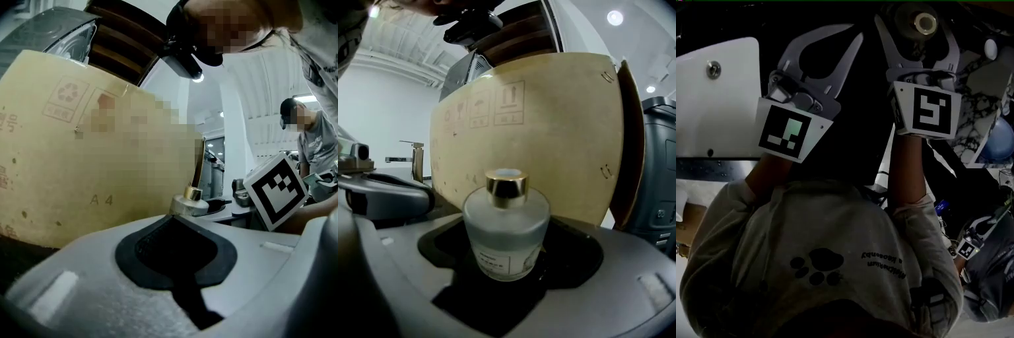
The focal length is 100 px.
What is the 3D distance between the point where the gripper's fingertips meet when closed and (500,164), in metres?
0.076

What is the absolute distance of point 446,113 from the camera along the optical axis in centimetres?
21.6

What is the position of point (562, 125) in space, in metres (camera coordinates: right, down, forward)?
(0.068, -0.053, 0.106)

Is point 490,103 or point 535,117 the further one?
point 490,103

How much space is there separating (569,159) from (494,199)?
0.337ft

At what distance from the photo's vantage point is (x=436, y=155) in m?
0.277

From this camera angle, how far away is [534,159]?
0.428 feet

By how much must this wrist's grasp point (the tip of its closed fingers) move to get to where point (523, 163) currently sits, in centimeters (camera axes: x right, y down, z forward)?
(2.8, -5.8, 3.1)

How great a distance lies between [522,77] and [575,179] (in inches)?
6.36

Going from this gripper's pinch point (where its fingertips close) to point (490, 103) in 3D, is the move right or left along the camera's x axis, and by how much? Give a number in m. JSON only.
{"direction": "left", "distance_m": 0.023}

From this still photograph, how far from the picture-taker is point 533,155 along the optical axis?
130 mm

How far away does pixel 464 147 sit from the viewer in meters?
0.194

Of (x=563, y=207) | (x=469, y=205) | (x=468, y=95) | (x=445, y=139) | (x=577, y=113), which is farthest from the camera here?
(x=445, y=139)

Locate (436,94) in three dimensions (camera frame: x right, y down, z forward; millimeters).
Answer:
(-1680, -1768, 1724)

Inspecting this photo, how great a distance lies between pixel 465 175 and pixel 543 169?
6.28 inches

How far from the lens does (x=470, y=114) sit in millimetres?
172

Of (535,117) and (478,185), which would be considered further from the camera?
(478,185)

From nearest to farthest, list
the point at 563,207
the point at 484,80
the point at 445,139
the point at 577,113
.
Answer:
the point at 577,113, the point at 563,207, the point at 484,80, the point at 445,139

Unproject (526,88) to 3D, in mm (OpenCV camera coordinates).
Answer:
(27, -113, 115)

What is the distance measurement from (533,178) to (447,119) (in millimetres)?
245

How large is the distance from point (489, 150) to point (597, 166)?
15.7 centimetres

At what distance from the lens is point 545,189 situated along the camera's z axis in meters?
0.130

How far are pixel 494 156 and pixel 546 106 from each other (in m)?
0.106

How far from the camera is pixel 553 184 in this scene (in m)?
0.124

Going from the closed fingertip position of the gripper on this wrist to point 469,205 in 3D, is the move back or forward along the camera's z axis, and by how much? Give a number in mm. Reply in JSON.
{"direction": "back", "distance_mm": 40}

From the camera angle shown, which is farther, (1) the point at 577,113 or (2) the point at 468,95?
(2) the point at 468,95

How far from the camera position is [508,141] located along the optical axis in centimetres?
14.4
